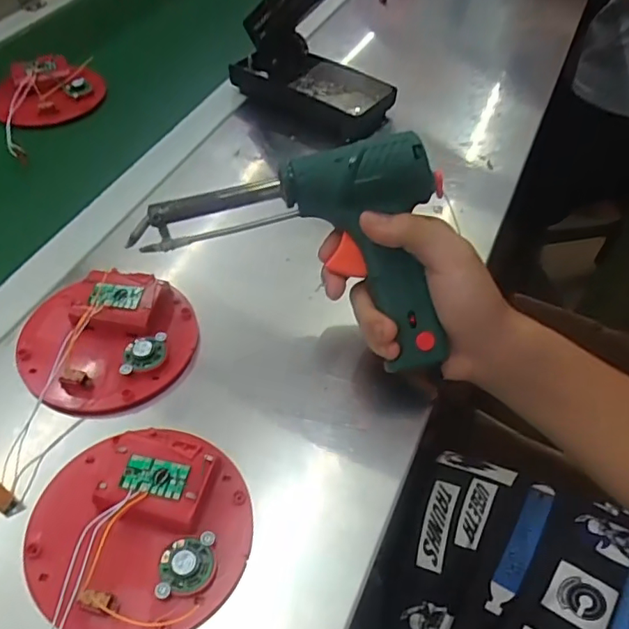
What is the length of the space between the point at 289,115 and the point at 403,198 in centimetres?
28.7

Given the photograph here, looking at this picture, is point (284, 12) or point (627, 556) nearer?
point (627, 556)

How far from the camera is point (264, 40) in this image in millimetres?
635

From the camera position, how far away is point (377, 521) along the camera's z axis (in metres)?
0.57

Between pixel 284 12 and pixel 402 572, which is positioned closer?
pixel 402 572

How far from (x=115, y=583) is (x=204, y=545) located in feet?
0.19

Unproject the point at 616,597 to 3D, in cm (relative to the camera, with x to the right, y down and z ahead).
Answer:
(21.8, 20.5, 37.5)

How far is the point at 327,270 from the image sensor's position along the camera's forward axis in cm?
35.1

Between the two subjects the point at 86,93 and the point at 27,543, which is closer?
the point at 27,543

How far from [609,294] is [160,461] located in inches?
43.73

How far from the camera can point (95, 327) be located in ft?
1.25

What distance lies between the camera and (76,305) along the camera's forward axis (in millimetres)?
381

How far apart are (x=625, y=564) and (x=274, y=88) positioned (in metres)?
0.54

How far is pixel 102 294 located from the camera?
1.267ft

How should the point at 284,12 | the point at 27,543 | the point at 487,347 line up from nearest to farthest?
the point at 27,543
the point at 487,347
the point at 284,12

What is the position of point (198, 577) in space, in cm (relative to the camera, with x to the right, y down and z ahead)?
(-6.1, 13.7, 26.6)

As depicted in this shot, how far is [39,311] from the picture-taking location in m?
0.40

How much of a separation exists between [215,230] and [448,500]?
11.19 inches

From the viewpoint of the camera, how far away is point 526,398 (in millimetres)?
368

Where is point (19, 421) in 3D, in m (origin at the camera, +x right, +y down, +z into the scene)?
(-0.192, 0.069, 0.338)

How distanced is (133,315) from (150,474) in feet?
0.42

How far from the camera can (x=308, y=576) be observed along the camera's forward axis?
551 millimetres

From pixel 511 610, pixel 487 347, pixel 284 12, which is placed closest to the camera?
pixel 487 347
